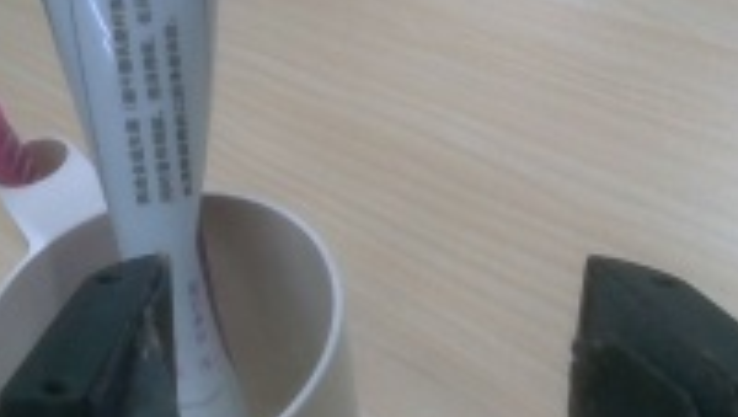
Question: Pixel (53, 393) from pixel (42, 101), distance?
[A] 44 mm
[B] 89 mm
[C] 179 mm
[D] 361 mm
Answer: [D] 361 mm

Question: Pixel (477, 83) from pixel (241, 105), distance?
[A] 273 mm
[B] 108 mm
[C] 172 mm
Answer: [B] 108 mm

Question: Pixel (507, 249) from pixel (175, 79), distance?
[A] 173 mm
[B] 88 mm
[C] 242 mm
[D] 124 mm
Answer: [A] 173 mm

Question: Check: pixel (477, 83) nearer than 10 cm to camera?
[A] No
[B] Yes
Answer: [A] No

